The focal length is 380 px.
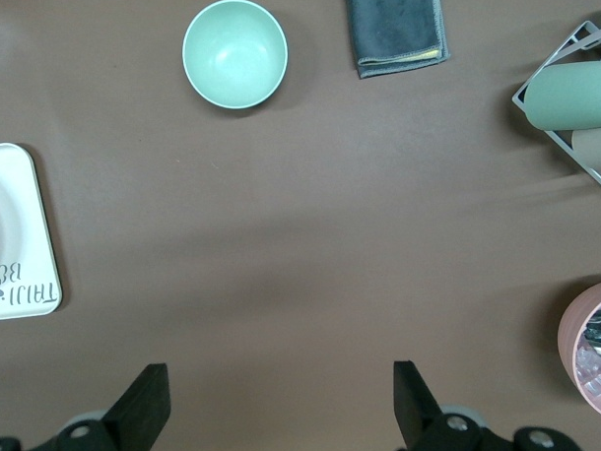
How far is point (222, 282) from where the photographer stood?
0.581 m

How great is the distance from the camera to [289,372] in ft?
1.941

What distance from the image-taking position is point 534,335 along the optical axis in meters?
0.558

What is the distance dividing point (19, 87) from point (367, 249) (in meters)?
0.564

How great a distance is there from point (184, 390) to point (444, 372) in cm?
40.9

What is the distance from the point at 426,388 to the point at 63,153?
61.9cm

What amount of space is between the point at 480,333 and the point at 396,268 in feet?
0.532

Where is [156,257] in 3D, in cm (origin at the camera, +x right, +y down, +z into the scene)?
(-22.0, 4.9, 58.3)

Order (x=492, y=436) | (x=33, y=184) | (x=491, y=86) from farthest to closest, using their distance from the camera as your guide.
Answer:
1. (x=33, y=184)
2. (x=491, y=86)
3. (x=492, y=436)

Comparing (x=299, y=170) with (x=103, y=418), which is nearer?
(x=103, y=418)

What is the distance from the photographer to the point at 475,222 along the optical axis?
1.784 ft

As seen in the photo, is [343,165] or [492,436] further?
[343,165]

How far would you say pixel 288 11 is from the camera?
1.726 feet

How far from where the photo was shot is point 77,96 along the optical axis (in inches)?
22.07

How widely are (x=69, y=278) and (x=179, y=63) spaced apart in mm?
370

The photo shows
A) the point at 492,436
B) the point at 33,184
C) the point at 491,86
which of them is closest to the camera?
the point at 492,436

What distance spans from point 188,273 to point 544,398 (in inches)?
22.70

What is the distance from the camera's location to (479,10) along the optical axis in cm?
50.8

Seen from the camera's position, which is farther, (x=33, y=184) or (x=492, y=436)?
(x=33, y=184)

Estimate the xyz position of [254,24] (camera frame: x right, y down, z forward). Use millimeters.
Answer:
(-60, -266, 505)

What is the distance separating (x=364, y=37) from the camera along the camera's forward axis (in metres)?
0.512

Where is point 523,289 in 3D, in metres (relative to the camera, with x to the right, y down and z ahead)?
(0.329, 0.095, 0.551)

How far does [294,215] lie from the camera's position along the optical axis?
561 mm
